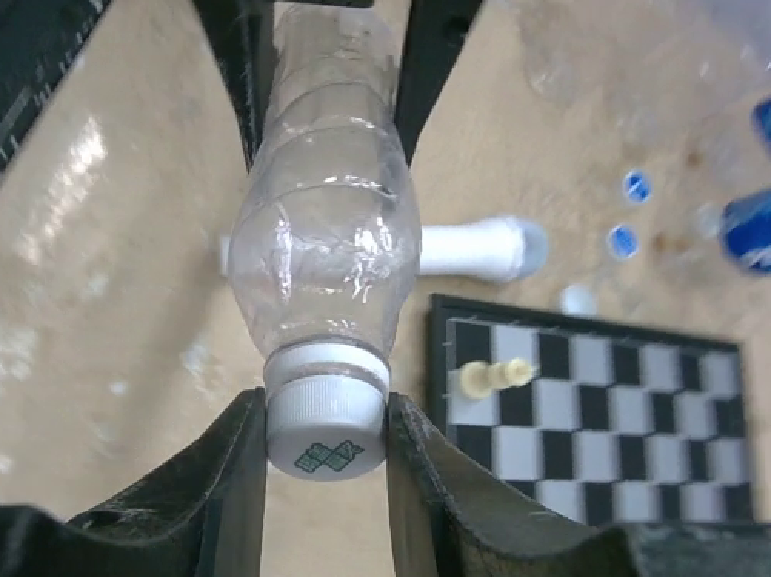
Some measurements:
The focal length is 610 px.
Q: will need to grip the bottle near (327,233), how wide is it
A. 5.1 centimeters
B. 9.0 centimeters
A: A
